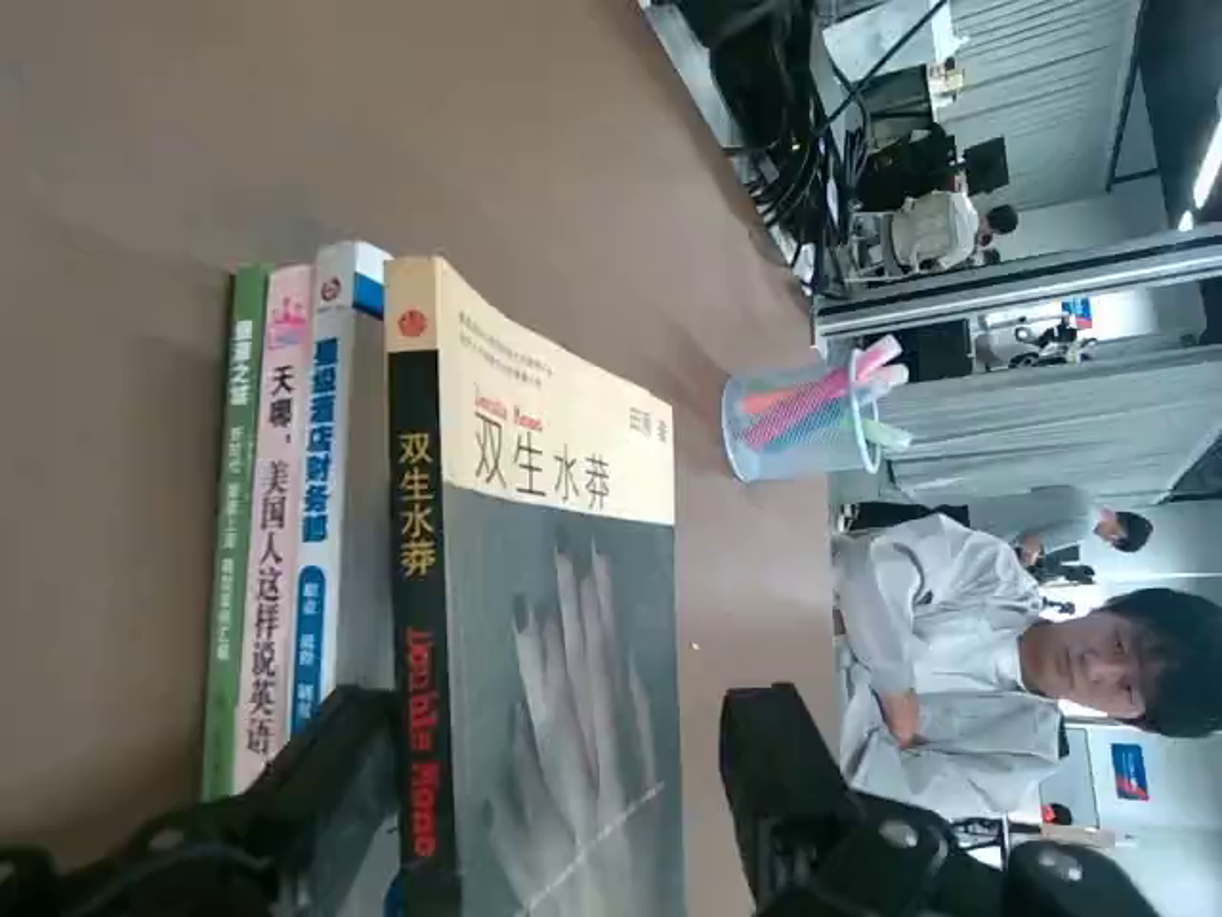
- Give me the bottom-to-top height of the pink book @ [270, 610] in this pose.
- 1.1 inches
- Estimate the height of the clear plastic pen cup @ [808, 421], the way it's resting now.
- 3.6 inches
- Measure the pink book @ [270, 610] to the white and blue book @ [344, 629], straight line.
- 0.9 inches
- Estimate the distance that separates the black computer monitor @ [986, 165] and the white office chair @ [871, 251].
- 51.4 inches
